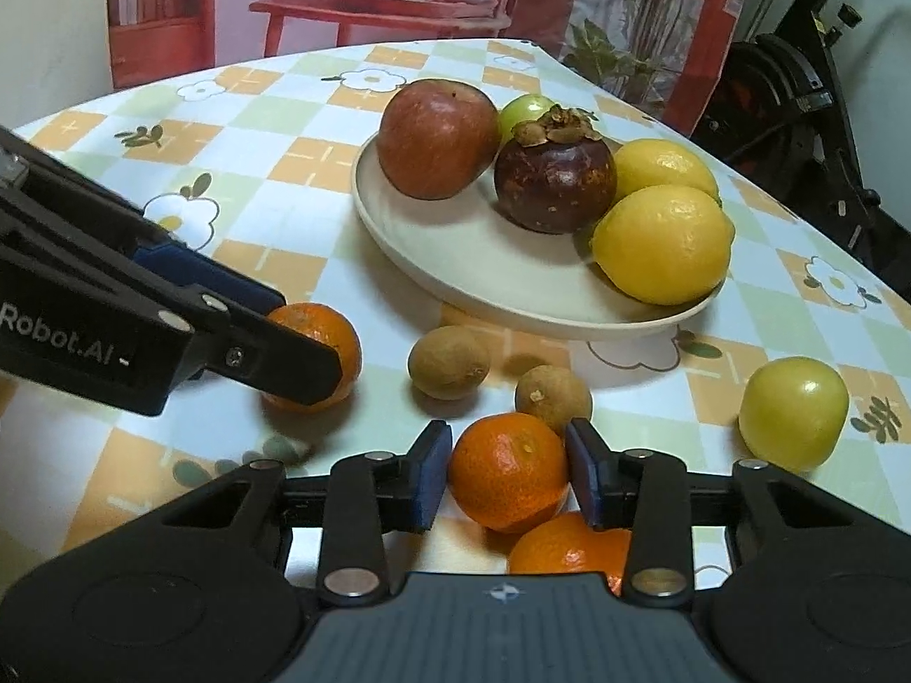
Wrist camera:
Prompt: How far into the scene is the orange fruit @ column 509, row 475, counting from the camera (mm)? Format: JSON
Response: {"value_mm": 126}

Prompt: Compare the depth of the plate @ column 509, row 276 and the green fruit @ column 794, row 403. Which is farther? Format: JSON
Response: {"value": "plate"}

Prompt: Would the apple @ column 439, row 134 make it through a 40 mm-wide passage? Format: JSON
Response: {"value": false}

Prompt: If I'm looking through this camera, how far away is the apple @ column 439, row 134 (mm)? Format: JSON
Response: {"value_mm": 230}

